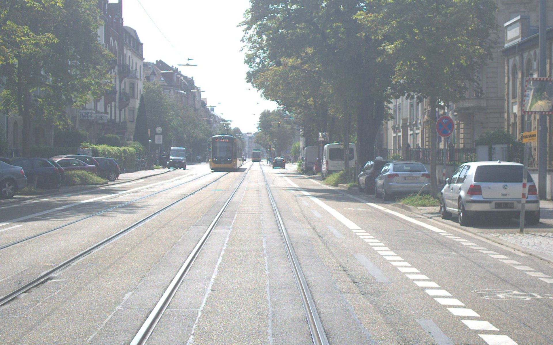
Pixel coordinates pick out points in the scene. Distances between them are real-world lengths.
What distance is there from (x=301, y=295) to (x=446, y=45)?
20189 mm

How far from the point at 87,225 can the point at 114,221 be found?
1112 mm

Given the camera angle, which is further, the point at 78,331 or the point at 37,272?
the point at 37,272

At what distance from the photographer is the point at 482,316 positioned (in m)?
9.77

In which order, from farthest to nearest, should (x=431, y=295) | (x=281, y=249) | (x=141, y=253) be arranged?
(x=281, y=249) → (x=141, y=253) → (x=431, y=295)

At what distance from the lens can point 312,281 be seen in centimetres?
1175

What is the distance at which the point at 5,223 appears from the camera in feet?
69.5

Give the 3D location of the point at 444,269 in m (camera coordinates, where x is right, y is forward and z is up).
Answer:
(2.33, 13.52, -1.37)

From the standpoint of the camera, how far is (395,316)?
9354mm

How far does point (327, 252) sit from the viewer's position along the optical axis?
50.7ft

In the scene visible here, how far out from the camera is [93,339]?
7876mm

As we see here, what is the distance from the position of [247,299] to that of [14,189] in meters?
25.0

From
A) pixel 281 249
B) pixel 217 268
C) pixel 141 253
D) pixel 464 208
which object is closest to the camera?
pixel 217 268

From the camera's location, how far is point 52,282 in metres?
11.7

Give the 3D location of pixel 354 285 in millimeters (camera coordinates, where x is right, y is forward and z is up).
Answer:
(934, 11570, -1353)

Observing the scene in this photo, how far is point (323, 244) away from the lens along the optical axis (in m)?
16.5

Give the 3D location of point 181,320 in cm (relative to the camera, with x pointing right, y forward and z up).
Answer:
(-83, 881, -135)

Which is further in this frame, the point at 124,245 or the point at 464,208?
the point at 464,208

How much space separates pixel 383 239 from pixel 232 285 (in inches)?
272

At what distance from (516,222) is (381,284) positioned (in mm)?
11676

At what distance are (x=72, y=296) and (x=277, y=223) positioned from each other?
1125 cm

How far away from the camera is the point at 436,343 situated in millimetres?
8176

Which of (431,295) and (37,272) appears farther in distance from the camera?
(37,272)
